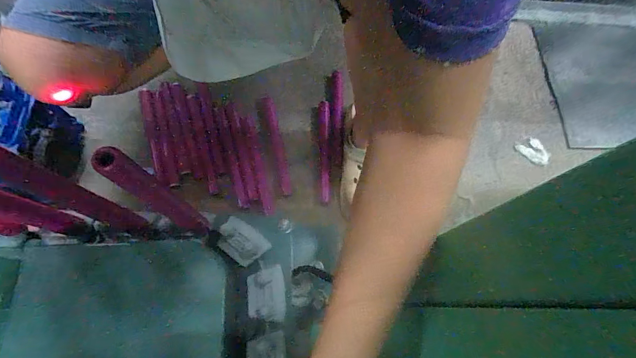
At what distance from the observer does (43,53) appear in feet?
1.253

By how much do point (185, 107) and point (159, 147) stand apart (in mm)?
90

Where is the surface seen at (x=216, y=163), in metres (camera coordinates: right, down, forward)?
(-0.188, -0.029, 0.615)

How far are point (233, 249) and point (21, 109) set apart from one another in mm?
382

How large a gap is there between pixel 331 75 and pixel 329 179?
21.6 centimetres

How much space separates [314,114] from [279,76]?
0.340ft

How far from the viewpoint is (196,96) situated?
640mm

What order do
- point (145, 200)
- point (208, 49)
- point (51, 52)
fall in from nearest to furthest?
point (51, 52), point (208, 49), point (145, 200)

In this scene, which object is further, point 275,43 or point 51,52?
point 275,43

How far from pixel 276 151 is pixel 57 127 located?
13.88 inches

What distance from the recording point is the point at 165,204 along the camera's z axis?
57.2 cm

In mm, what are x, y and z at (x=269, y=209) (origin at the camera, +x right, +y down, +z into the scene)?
(-86, 53, 585)

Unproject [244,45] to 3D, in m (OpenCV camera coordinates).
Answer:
(-0.105, -0.191, 0.476)

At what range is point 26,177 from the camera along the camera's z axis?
0.474 m

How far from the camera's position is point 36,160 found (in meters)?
0.493

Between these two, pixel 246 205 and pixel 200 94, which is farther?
pixel 200 94

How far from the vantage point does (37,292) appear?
37.4cm

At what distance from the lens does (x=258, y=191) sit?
59.5 centimetres

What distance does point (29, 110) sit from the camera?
489mm

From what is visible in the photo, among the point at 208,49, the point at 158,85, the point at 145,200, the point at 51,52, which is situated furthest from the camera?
the point at 158,85

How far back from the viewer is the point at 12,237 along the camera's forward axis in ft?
1.236

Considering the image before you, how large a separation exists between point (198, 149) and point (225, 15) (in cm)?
25.8

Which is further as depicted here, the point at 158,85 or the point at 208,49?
the point at 158,85
